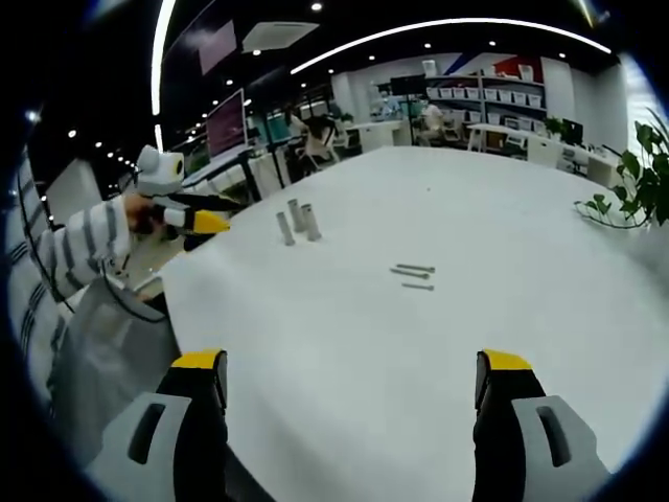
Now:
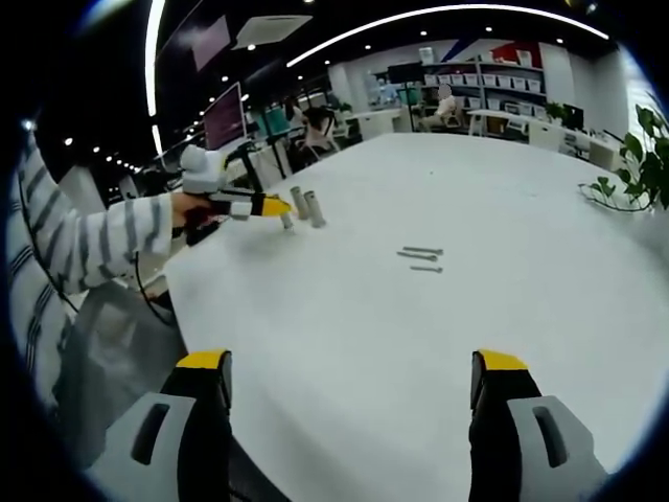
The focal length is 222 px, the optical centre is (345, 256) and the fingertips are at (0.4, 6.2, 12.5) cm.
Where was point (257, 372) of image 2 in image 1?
[251, 377]
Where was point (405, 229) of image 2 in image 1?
[399, 246]
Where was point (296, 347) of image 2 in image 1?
[289, 356]
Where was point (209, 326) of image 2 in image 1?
[204, 331]
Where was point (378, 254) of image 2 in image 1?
[372, 270]
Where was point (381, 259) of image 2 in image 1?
[374, 275]
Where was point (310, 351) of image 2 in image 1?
[304, 361]
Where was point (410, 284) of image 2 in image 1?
[403, 301]
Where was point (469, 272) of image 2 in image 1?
[461, 289]
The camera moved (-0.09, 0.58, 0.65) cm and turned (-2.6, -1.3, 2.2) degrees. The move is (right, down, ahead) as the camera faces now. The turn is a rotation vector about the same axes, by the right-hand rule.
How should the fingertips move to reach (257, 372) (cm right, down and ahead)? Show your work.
Same point in image 1: (251, 377)
Lens distortion: too large to triangulate
Depth by eye ≈ 19.0 cm
Right of the camera ≈ -8.9 cm
Down from the camera ≈ 11.9 cm
Offset = (right, down, depth) - fingertips = (-8.9, 11.9, 19.0) - (0.4, 6.2, 12.5) = (-9.3, 5.7, 6.5) cm
If I closed now, would that point be between the fingertips? no
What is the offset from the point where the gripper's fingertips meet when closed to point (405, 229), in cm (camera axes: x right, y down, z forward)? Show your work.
Same point in image 1: (399, 246)
Lens distortion: small
Without the rotation = (399, 246) rotated by (2.6, 1.3, -2.2) degrees = (404, 234)
Disparity in y = 234 - 229 = 5 px, too small to triangulate
Depth by eye ≈ 32.4 cm
Right of the camera ≈ 9.0 cm
Down from the camera ≈ -4.0 cm
Offset = (right, down, depth) - fingertips = (9.0, -4.0, 32.4) - (0.4, 6.2, 12.5) = (8.6, -10.2, 19.9) cm
If I closed now, would that point be between the fingertips? no
